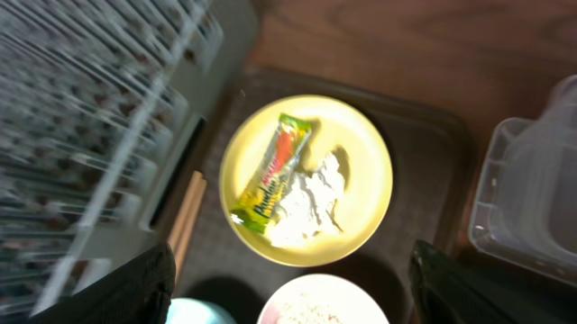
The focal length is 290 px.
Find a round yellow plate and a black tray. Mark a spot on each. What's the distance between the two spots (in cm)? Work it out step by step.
Round yellow plate: pixel (345, 135), depth ≈ 32.3 cm
Black tray: pixel (231, 278), depth ≈ 32.5 cm
Offset in the image plane ≈ 20.4 cm
Depth offset = 32.5 - 32.3 = 0.2 cm
Distance = √(offset in the image plane² + depth offset²) = √(20.4² + 0.2²) = 20.4 cm
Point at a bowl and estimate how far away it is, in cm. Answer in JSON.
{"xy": [347, 302], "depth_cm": 27.4}
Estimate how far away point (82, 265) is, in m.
0.279
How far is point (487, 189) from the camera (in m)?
0.280
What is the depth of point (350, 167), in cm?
32.0
